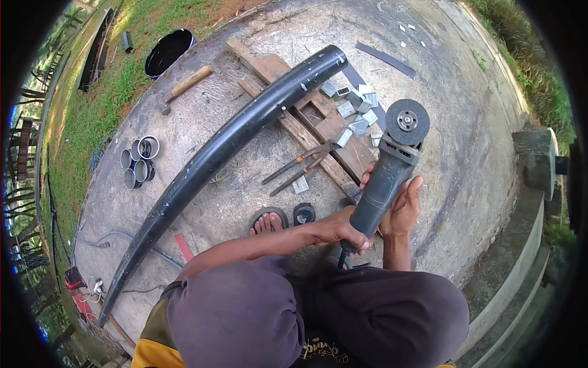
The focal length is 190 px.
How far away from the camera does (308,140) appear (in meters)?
0.442

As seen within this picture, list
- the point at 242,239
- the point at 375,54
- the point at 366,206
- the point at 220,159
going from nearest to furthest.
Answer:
the point at 366,206
the point at 242,239
the point at 220,159
the point at 375,54

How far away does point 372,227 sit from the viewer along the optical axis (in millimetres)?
295

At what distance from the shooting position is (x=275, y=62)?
0.412 meters

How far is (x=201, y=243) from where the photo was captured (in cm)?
51.2

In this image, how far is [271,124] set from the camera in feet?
1.604

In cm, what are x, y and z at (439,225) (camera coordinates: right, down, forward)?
(50.8, 13.5, 50.2)

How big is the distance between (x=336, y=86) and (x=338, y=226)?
39.5 centimetres

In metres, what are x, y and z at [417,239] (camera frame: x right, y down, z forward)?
(0.413, 0.178, 0.510)

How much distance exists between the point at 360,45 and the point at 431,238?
0.689 meters

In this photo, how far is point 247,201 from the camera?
50.7 cm

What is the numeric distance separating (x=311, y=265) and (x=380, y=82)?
0.595 m

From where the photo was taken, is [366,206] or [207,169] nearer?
[366,206]

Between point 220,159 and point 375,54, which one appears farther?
point 375,54

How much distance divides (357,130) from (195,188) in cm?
42.3

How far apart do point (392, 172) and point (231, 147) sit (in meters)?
0.313

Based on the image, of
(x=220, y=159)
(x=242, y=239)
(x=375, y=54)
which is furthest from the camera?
(x=375, y=54)

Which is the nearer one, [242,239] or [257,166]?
[242,239]

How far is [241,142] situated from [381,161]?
280 mm

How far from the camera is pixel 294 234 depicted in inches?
12.57

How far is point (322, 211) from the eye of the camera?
509mm

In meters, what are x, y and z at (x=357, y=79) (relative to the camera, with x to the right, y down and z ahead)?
(0.188, -0.315, 0.471)

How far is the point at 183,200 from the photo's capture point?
398mm
